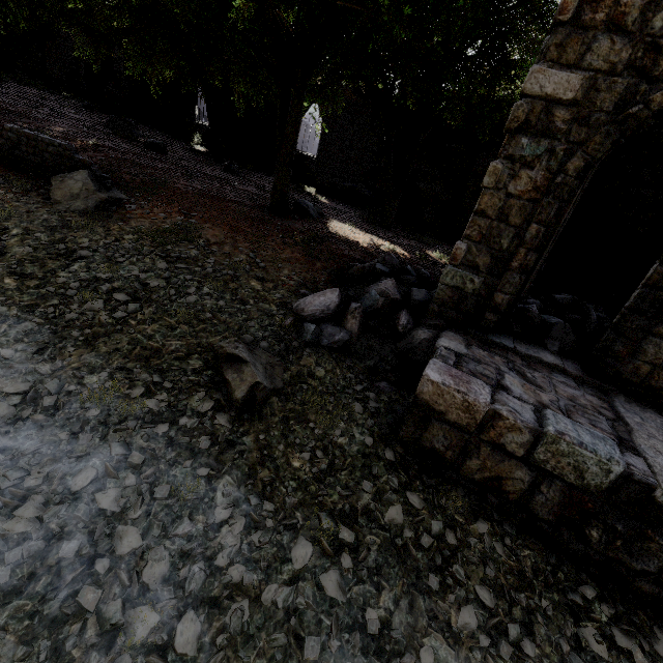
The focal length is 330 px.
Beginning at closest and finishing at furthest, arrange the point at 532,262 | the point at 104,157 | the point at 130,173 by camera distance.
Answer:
the point at 532,262
the point at 130,173
the point at 104,157

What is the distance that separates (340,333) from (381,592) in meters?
3.71

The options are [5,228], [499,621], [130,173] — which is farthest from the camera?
[130,173]

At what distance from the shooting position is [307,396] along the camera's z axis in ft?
16.5

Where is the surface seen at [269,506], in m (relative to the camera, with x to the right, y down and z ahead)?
(-0.69, 1.95, 3.70)

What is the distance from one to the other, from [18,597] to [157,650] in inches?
48.6

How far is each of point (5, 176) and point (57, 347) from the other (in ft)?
20.1

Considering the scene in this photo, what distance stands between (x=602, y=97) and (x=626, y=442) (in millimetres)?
4519

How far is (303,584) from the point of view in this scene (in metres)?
3.25

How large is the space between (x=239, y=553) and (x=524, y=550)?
133 inches

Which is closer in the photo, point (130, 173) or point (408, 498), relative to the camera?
point (408, 498)

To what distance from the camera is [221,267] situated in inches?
275

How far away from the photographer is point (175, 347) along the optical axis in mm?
5141

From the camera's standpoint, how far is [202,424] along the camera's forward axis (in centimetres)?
429

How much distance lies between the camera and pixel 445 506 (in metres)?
4.21

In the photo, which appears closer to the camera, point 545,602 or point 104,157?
point 545,602

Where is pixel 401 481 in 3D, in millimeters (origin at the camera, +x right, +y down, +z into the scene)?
(918, 1965, 4352)

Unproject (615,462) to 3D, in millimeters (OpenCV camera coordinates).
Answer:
(3083, 1421, 3594)

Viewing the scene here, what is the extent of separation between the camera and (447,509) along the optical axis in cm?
418

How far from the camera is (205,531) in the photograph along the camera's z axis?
3.38 m

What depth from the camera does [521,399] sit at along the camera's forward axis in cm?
437

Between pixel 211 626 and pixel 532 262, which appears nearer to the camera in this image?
pixel 211 626

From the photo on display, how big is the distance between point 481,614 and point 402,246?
35.8 feet
